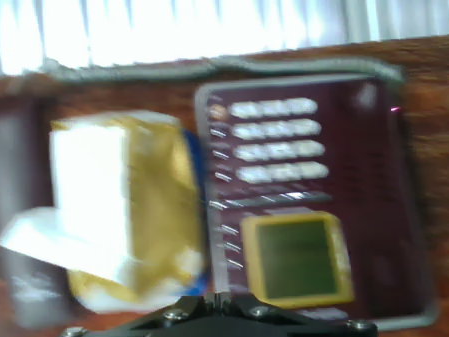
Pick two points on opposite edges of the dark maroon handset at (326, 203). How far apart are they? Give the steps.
True size: about 16.6 cm
Edge pixels: (208, 216), (414, 194)
Size in pixels = sqrt((414 - 208)^2 + (216 - 194)^2) = 207 px
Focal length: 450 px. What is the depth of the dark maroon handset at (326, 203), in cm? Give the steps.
Depth = focal length * true size / size in pixels = 450 * 16.6 / 207 = 36.1 cm
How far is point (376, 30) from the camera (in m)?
0.416
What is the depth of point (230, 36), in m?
0.409
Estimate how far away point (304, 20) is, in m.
0.413
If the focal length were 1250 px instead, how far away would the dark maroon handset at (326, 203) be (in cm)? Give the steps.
Depth = focal length * true size / size in pixels = 1250 * 16.6 / 207 = 100.2 cm
